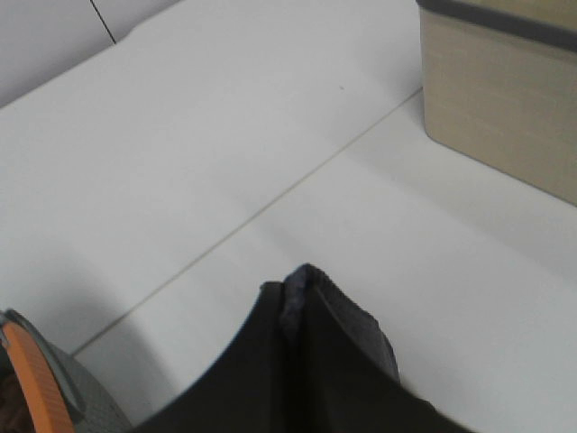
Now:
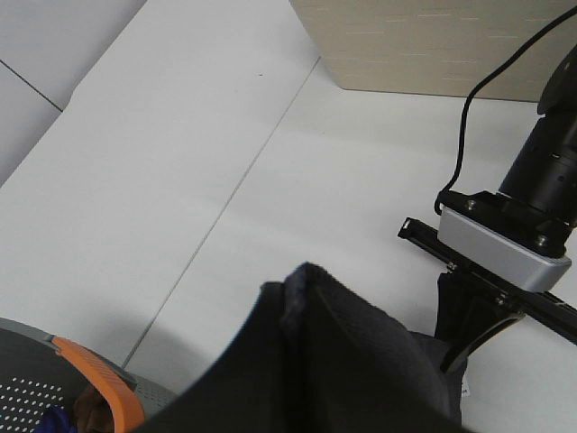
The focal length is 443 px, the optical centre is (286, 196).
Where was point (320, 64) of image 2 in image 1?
[414, 102]
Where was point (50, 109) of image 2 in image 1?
[104, 37]
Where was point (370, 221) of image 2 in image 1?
[417, 306]
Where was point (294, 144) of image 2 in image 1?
[355, 179]
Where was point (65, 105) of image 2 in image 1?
[120, 38]
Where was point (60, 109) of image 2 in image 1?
[114, 40]
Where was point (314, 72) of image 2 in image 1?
[403, 108]
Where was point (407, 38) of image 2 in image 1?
[547, 118]
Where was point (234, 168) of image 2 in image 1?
[279, 178]
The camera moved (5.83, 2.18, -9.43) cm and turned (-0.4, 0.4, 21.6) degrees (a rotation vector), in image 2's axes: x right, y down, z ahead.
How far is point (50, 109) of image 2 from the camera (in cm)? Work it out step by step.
Same point in image 1: (104, 37)
Lens distortion: small
Without the rotation = (104, 37) rotated by (0.4, -0.4, -21.6) degrees = (53, 112)
Parallax in x = 53 − 50 = 3 px, too small to triangulate
Depth by eye ≈ 104.0 cm
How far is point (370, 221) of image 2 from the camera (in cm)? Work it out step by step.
Same point in image 1: (417, 306)
Lens distortion: small
Without the rotation = (417, 306) rotated by (0.4, -0.4, -21.6) degrees = (444, 247)
Parallax in x = 444 − 370 = 74 px
Pixels from centre = 444 − 286 = 158 px
Depth = (focal length × move right − pixels from centre × move ahead) ÷ parallax = (443 × 5.83 − 158 × (-9.43)) ÷ 74 = (2582.69 − (-1489.94)) ÷ 74 = 4072.63 ÷ 74 = 55.0 cm
